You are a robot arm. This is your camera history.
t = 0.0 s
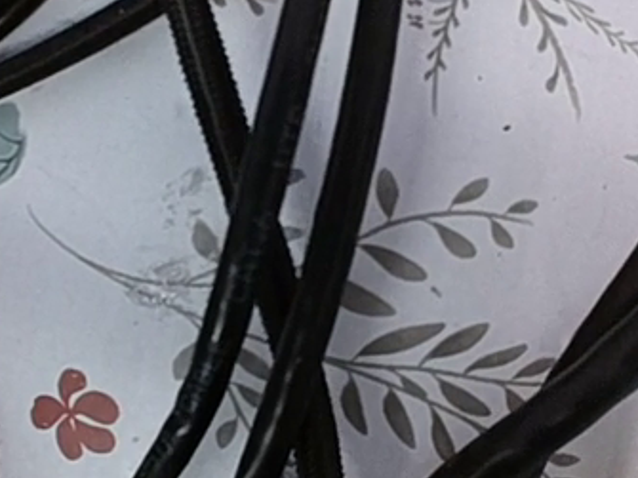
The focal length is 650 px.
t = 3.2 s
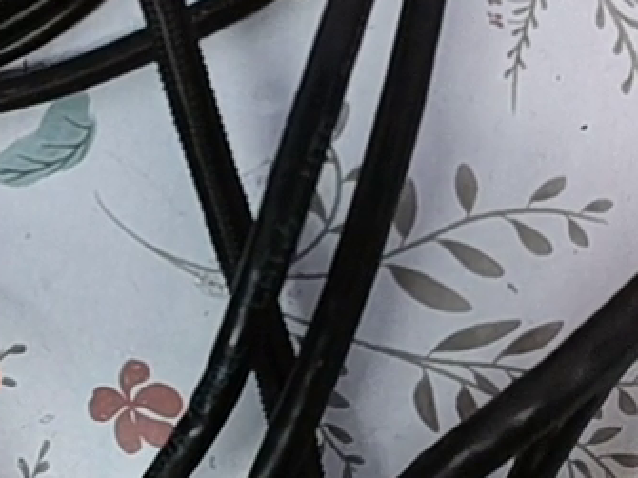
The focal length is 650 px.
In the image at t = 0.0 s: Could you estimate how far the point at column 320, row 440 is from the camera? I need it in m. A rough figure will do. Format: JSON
{"answer_m": 0.09}
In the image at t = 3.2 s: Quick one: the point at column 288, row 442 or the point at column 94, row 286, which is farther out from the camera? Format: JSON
{"answer": "point at column 94, row 286"}
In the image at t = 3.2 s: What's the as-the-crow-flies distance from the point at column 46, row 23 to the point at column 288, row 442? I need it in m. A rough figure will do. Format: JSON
{"answer_m": 0.08}
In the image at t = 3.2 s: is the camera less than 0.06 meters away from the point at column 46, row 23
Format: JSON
{"answer": false}
